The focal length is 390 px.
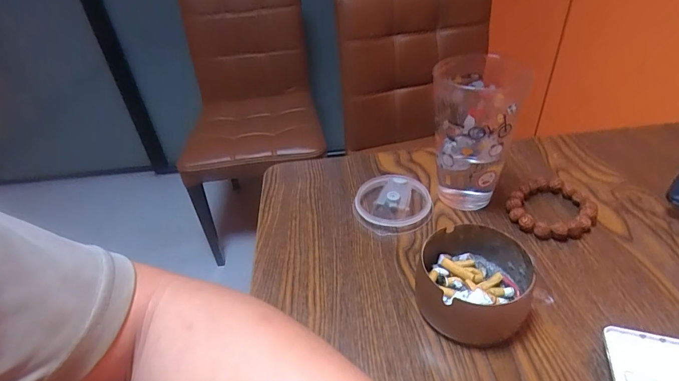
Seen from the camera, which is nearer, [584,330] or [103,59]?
[584,330]

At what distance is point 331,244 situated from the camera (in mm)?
396

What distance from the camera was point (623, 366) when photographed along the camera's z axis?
26.7 centimetres

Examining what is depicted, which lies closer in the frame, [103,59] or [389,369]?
[389,369]

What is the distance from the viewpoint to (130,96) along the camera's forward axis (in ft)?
5.574

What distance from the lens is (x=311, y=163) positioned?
51.2 centimetres

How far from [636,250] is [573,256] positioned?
0.196 ft

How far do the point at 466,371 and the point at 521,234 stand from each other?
0.165m

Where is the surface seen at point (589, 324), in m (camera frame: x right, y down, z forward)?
(0.197, 0.106, 0.307)

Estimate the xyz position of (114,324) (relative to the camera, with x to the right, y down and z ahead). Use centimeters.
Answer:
(-13.7, 8.2, 23.8)

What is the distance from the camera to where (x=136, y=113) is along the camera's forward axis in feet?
5.779

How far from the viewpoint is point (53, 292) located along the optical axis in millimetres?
220

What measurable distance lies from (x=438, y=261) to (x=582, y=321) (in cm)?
11.9

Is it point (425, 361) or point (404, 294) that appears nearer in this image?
point (425, 361)

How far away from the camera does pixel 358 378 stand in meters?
0.221

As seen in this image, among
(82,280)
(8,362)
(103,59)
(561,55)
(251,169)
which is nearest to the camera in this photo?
(8,362)

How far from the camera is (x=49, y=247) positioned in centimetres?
24.1

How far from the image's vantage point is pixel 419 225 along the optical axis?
1.319 feet

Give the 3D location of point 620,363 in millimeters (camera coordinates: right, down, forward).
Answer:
(193, 119, 269)

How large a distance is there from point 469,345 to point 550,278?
0.349 feet

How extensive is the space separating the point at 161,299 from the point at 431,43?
98.9cm

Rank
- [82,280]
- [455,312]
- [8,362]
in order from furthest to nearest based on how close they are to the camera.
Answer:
[455,312] > [82,280] > [8,362]

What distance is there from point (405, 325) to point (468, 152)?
0.181 metres
